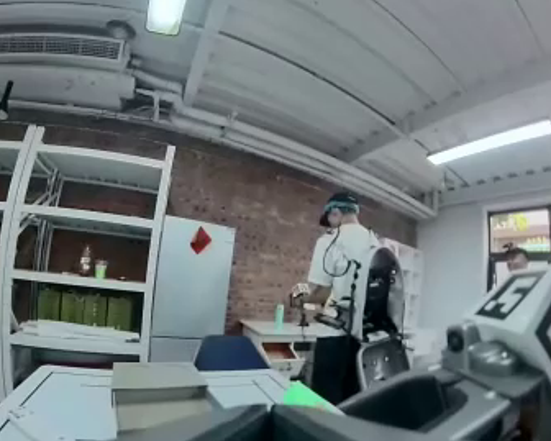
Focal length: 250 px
Roughly how far is the white fridge at pixel (191, 281) from the spot at (368, 66) in the actual scene? I need it in m.

2.13 metres

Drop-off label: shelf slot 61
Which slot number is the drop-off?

The drop-off is shelf slot 61.

So which is further, the white fridge at pixel (191, 281) or the spot at (368, 66)?

The spot at (368, 66)

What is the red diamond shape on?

The red diamond shape is on the front of the pale fridge.

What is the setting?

It is an indoor workroom with a brick wall, metal shelves and tables.

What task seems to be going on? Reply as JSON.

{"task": "a person wearing a cap and a body-mounted rig is handling something at a desk"}

